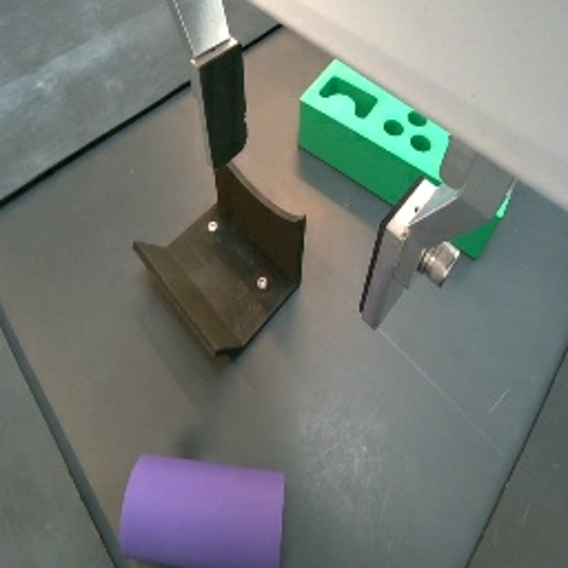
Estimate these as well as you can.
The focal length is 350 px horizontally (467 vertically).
- What's the camera's distance to the fixture near <222, 267>, in centimetres?
- 34.4 cm.
- Report the depth value at the green board near <376, 134>. In centimetres, please.
- 36.8 cm.
- Quick one: depth of the point at <140, 96>, in centimetres?
- 45.1 cm.
- Which is closer: the point at <140, 149>, the point at <260, 444>?
- The point at <260, 444>.
- Which is closer to where the photo was taken from, the point at <373, 404> or the point at <54, 23>?
- The point at <373, 404>.
